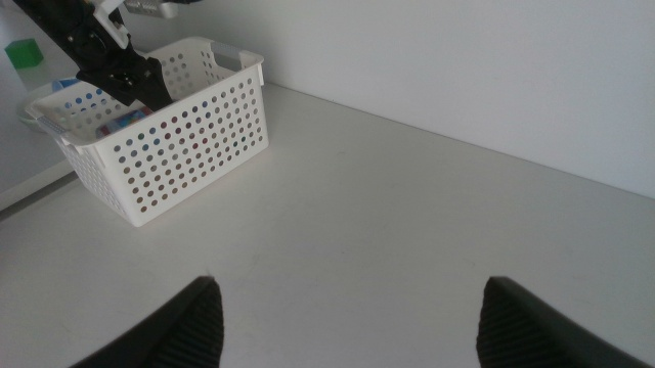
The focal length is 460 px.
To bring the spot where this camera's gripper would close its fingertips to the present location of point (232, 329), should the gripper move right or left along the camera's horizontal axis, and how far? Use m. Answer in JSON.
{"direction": "left", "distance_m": 0.106}

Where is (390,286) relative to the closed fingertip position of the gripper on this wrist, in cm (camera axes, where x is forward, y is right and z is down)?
(38.9, 6.2, 8.2)

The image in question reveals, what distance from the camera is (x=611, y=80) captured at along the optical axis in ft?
1.66

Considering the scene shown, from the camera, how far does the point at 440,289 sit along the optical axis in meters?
0.49

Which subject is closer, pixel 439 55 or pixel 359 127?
pixel 439 55

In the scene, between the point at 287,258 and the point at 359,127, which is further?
the point at 359,127

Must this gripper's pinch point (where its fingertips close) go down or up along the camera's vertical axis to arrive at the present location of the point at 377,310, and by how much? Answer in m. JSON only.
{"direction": "down", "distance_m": 0.102}

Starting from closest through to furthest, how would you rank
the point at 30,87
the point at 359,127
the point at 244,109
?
1. the point at 244,109
2. the point at 359,127
3. the point at 30,87

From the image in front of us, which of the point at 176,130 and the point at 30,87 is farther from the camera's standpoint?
the point at 30,87

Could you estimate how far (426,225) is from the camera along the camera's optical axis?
0.57 meters

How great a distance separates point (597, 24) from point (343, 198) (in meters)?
0.35

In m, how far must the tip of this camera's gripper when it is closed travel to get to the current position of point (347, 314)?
0.38

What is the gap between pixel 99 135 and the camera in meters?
0.67

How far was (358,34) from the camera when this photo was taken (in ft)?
2.25

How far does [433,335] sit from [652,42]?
36.6cm

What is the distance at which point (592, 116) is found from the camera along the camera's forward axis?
1.775 ft

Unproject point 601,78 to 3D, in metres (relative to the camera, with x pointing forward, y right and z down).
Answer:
(0.512, 0.302, -0.116)

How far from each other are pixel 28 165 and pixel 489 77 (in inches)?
27.33

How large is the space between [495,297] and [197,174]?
579mm

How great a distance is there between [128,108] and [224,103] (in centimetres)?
18.2

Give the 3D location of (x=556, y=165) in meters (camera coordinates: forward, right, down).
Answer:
(0.606, 0.298, -0.024)

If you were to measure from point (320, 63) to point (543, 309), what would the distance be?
0.71 m

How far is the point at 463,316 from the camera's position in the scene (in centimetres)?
46.7

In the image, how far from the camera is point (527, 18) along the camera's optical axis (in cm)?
52.7

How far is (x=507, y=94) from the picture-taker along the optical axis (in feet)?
1.94

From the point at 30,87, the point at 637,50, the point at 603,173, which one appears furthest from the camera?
the point at 30,87

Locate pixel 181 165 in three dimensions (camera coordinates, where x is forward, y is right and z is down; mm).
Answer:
(611, -192, -24)
